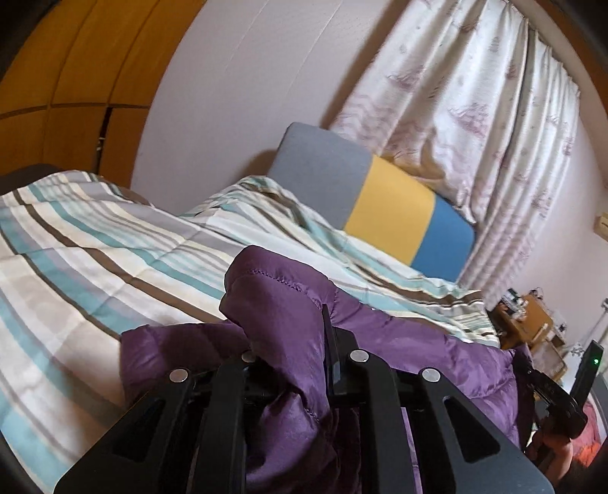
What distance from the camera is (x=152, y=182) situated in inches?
48.66

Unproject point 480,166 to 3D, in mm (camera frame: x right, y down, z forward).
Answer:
(1009, -506, 1002)

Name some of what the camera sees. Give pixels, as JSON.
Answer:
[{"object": "striped bedspread", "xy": [95, 243]}]

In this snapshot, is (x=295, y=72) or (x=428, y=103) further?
(x=295, y=72)

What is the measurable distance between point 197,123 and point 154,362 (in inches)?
53.07

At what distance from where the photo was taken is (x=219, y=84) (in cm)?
99.6

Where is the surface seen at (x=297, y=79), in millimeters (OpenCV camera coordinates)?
(-40, -918, 991)

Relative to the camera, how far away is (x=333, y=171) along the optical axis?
91.4 centimetres

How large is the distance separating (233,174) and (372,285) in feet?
3.254

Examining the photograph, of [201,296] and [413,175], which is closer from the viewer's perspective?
[201,296]

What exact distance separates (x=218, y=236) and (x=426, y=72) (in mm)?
1271

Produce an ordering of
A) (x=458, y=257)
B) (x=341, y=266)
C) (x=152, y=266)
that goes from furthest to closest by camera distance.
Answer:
(x=458, y=257)
(x=341, y=266)
(x=152, y=266)

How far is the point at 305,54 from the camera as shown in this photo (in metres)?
0.922

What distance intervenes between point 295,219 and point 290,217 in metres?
0.045

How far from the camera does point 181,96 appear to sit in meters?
1.014

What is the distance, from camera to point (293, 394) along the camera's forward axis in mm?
70

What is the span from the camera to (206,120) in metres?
1.088

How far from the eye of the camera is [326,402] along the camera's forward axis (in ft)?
0.231
